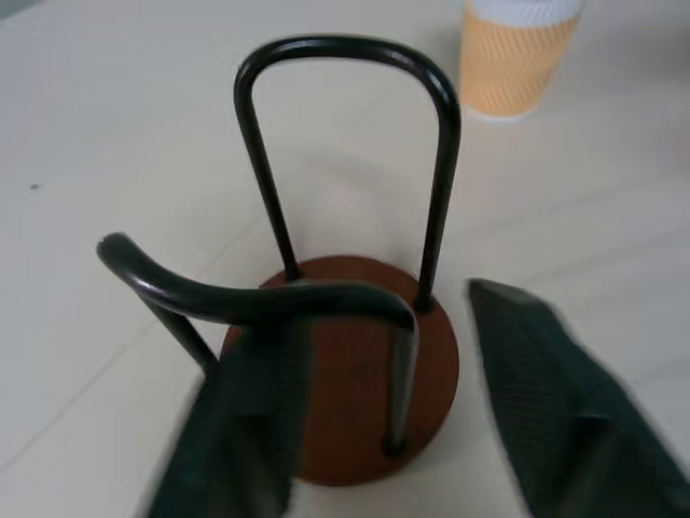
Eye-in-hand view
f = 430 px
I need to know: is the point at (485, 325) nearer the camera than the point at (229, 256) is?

yes

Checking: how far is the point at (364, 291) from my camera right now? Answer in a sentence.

The point at (364, 291) sits about 75 mm away.

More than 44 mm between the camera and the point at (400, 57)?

yes

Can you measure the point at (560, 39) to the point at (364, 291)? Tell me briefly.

About 247 mm apart.

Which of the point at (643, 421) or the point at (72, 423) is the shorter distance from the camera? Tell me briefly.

The point at (643, 421), I think.

